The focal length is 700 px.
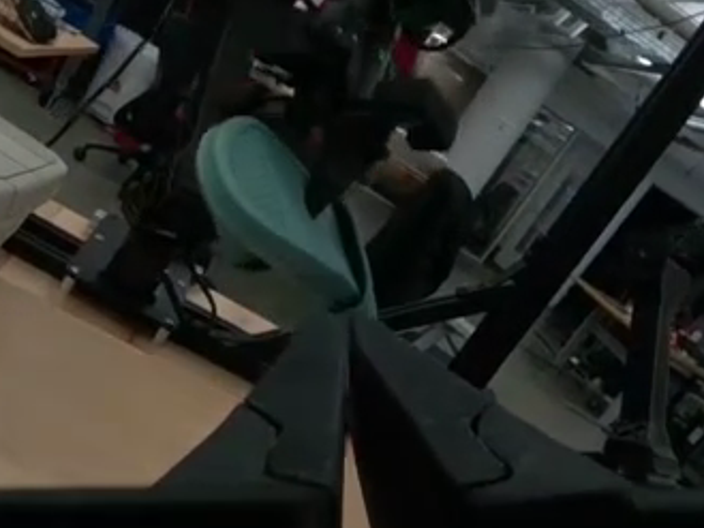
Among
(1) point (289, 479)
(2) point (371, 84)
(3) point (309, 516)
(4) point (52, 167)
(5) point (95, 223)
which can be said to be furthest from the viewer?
(5) point (95, 223)

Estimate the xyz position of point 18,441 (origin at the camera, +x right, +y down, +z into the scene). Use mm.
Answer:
(-129, 69, 258)

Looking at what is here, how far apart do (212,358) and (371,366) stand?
0.697 meters

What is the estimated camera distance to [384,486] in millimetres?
83

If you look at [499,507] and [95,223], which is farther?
[95,223]

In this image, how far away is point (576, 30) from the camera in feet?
15.770

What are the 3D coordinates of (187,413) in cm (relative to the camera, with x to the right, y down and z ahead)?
(-8.5, 7.6, 35.1)

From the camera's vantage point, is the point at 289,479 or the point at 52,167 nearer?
the point at 289,479

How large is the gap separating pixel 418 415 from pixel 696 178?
5.536 meters

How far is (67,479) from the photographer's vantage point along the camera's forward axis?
260mm

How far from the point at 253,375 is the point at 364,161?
0.354 metres

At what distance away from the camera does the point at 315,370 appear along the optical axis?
0.274ft

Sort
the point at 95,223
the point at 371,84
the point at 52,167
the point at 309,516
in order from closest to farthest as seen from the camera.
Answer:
the point at 309,516 → the point at 52,167 → the point at 371,84 → the point at 95,223

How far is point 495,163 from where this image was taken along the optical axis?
4881mm

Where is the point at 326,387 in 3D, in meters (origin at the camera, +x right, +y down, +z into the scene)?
(-0.003, 0.014, 0.079)

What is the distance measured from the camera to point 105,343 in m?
0.356

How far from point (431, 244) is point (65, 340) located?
7.091ft

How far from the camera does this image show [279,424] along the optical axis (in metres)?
0.070

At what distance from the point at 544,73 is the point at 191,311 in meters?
4.467

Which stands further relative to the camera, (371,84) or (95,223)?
(95,223)

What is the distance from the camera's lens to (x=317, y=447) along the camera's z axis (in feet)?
0.213

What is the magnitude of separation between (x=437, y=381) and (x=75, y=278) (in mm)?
671

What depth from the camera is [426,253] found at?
2439 millimetres
